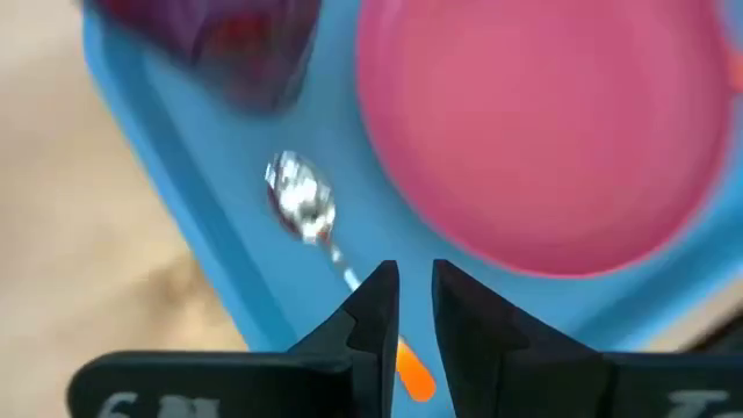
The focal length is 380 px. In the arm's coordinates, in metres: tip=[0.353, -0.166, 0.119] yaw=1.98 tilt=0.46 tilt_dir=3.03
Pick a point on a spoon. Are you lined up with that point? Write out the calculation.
Spoon: at (300, 192)
Spot straight below the gripper: (338, 251)
Offset right in the image ≈ -0.025 m
Offset up in the image ≈ 0.039 m
Image right, in the arm's axes = (cos(yaw), sin(yaw)) = (cos(1.98), sin(1.98)) = (-0.398, 0.917)
Image up, in the arm's axes = (-sin(yaw), cos(yaw)) = (-0.917, -0.398)
Move = offset right · image right + offset up · image up = -0.025 · (-0.398, 0.917) + 0.039 · (-0.917, -0.398) = (-0.026, -0.038) m
Target = tip + move = (0.353, -0.166) + (-0.026, -0.038) = (0.327, -0.204) m
Distance to move = √((-0.026)² + (-0.038)²) = 0.046 m
Lined up (within 0.02 m)? 0.046 ≥ 0.02, so no
